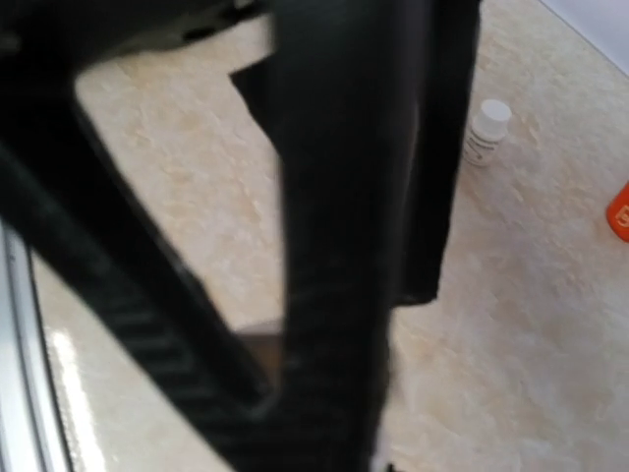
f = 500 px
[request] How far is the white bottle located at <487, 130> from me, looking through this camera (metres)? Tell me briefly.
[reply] The white bottle located at <487, 130> appears at a camera distance of 0.43 metres.
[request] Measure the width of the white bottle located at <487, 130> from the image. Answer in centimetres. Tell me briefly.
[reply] To fit around the white bottle located at <487, 130>, the fingers should spread 3 centimetres.
